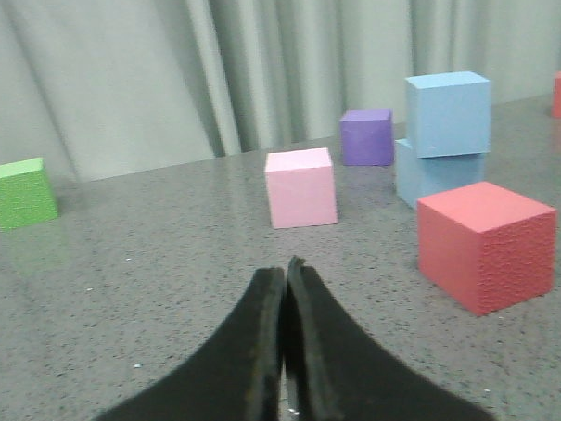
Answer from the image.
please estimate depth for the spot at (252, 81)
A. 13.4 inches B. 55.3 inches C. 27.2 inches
C
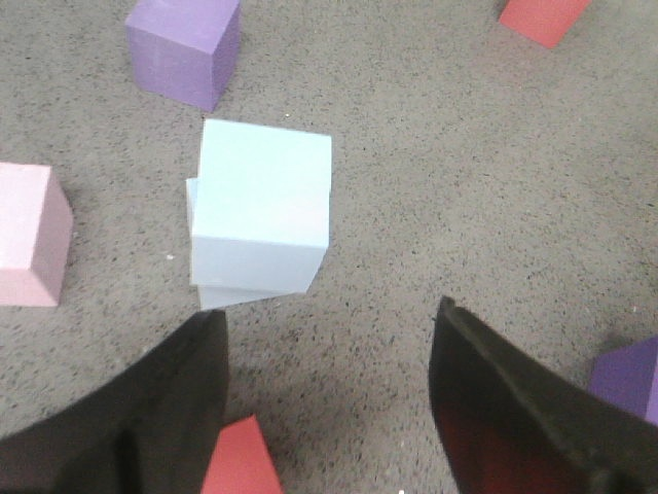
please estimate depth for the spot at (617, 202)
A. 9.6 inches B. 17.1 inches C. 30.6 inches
B
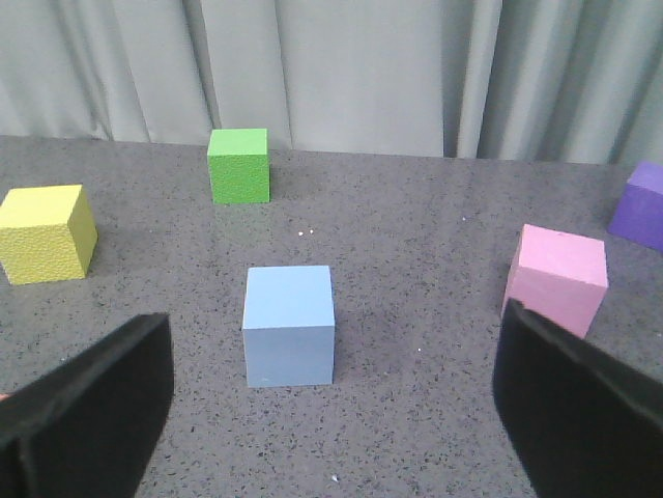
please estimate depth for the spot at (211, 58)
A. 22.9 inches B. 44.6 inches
A
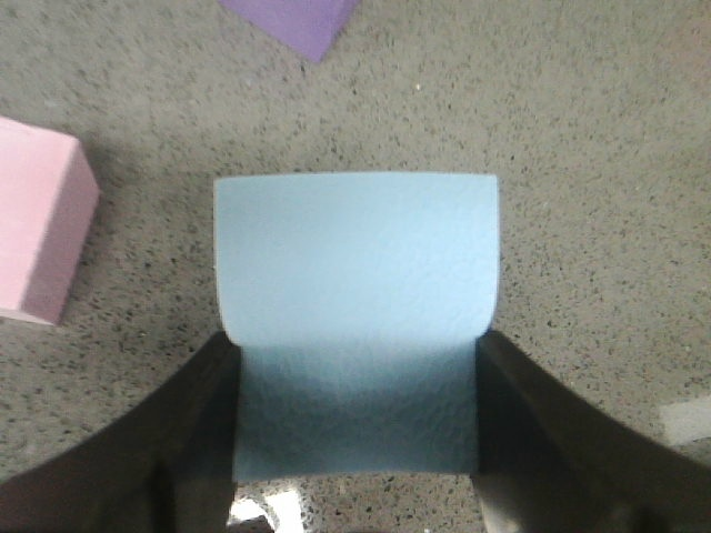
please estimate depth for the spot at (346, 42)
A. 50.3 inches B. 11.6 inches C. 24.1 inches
B
